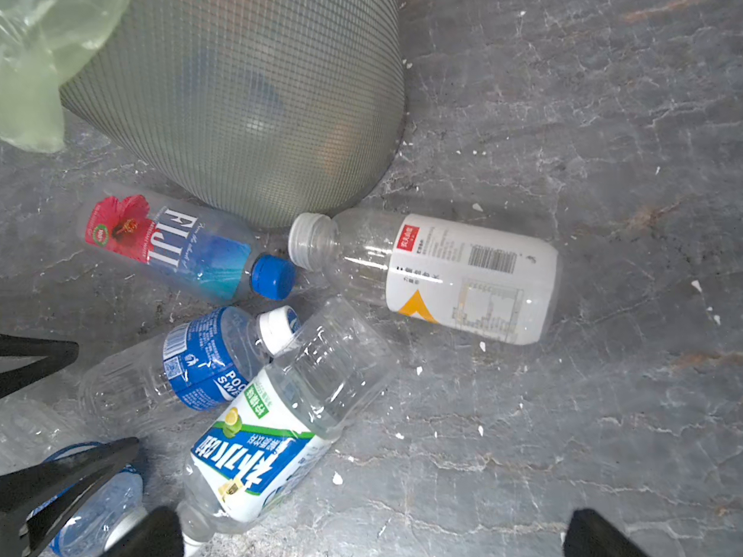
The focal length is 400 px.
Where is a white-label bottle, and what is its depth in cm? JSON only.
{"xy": [465, 276], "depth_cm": 24.5}
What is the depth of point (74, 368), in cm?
36.3
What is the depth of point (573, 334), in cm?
29.1
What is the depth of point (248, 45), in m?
0.174
